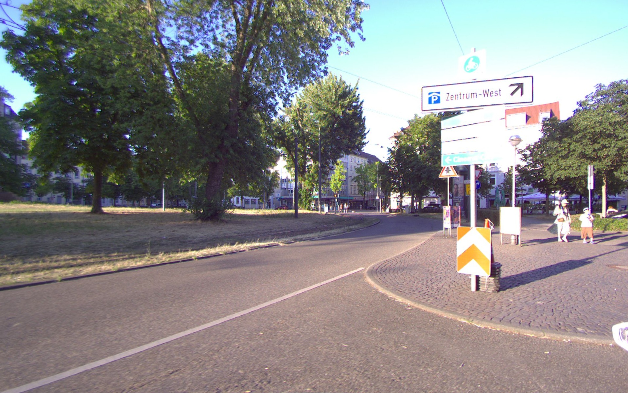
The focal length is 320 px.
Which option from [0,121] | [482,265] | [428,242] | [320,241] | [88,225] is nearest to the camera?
[482,265]

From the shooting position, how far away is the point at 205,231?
48.9 feet

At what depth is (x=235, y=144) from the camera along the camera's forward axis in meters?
21.0

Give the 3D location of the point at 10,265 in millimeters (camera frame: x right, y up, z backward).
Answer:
(-7307, -1517, -7699)

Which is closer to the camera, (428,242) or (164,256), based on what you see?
(164,256)

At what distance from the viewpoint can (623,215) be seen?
19.0m

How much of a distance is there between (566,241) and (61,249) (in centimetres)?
1693

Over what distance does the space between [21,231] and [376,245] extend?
12.9m

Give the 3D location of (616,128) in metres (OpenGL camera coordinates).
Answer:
(19.13, 4.32, -20.56)

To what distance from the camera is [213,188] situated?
1893cm

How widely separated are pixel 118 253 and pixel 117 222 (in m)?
7.16

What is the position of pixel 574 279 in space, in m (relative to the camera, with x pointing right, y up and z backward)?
(4.94, -1.47, -6.17)

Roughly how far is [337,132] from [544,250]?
42189 millimetres

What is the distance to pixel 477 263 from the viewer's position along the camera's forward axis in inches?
207

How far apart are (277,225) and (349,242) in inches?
328

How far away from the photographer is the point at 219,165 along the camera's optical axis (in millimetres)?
17186

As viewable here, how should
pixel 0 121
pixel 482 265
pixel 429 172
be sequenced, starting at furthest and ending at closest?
pixel 0 121, pixel 429 172, pixel 482 265

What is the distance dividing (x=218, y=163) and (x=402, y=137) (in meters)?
31.3

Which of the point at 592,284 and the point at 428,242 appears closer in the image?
the point at 592,284

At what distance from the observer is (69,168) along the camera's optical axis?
19.8 m

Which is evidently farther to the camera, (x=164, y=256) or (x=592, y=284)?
(x=164, y=256)

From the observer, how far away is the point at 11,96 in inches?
1863

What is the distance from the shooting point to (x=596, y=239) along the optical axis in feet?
41.5
